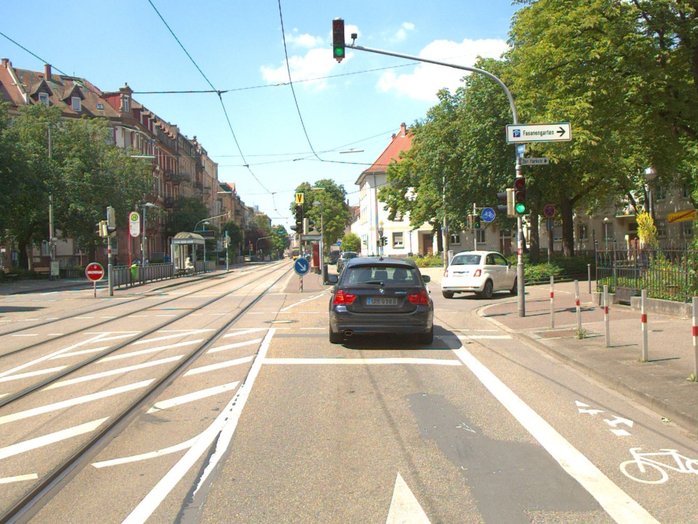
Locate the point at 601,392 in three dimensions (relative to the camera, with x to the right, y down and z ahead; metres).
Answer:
(2.80, 1.38, 8.06)

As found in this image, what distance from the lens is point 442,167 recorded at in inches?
1539

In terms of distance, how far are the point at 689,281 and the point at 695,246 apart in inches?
26.1

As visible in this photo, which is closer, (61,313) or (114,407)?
(114,407)

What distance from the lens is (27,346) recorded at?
42.3 feet

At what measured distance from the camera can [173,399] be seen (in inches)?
298

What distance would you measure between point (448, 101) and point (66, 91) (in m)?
56.8

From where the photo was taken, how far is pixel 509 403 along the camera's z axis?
299 inches

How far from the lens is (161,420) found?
6704mm

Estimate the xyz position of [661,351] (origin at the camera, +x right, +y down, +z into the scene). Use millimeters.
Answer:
(4297, 1177, 9970)

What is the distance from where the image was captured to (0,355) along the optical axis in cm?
1185

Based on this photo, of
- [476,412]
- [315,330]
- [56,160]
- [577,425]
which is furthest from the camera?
[56,160]

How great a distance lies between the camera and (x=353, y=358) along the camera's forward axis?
10653 millimetres

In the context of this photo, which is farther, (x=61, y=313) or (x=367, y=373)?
(x=61, y=313)

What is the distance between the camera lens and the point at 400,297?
11398mm

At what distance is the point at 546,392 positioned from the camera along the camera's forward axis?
8.06m

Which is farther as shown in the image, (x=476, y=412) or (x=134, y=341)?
(x=134, y=341)

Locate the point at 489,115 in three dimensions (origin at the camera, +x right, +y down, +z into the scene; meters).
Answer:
(7.12, -7.05, 36.79)

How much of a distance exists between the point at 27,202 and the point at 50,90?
36447mm

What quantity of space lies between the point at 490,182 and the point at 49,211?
30.3m

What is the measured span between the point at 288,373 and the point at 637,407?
416 centimetres

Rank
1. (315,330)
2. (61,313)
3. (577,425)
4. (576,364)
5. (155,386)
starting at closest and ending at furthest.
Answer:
(577,425)
(155,386)
(576,364)
(315,330)
(61,313)

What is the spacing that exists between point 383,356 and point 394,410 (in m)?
3.69
